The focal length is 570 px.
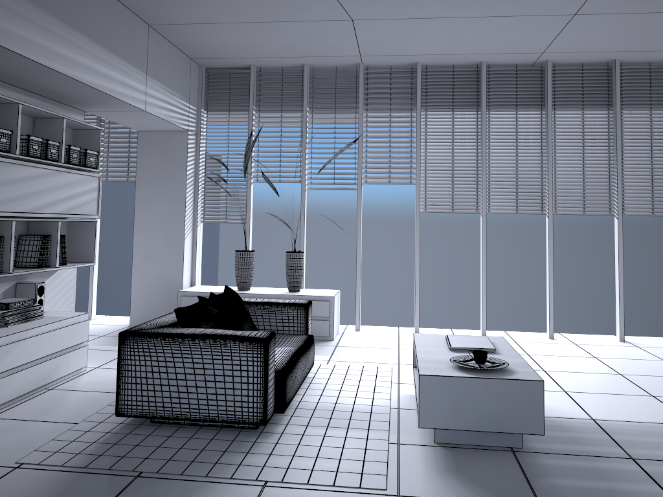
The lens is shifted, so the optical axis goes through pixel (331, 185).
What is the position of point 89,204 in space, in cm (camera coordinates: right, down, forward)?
(-212, 17, 500)

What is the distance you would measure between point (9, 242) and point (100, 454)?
186cm

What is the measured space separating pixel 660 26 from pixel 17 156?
18.2 feet

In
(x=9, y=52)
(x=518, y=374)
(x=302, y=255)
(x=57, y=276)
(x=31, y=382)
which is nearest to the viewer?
(x=518, y=374)

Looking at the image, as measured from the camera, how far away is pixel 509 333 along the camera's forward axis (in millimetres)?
6404

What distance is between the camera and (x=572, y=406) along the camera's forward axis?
383 cm

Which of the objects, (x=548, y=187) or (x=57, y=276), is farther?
(x=548, y=187)

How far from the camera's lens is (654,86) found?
6338 millimetres

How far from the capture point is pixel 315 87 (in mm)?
6752

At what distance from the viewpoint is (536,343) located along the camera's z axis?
19.3 ft

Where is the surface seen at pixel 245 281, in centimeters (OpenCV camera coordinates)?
(-94, 105, 618)

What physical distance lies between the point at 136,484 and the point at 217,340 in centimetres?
83

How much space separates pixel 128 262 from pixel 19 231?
10.5m

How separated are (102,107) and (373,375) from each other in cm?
337

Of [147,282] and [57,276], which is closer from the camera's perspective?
[57,276]

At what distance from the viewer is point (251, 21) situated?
5311 mm

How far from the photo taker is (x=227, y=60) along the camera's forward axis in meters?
6.60

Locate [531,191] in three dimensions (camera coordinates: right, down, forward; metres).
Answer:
(2.24, 0.08, 6.38)

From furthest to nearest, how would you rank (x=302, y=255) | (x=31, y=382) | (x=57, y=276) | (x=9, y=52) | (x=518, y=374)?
(x=302, y=255), (x=57, y=276), (x=31, y=382), (x=9, y=52), (x=518, y=374)

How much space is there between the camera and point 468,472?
2759 mm

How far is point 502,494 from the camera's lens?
2.54 metres

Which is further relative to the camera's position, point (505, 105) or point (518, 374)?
point (505, 105)

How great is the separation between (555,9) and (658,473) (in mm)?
3596
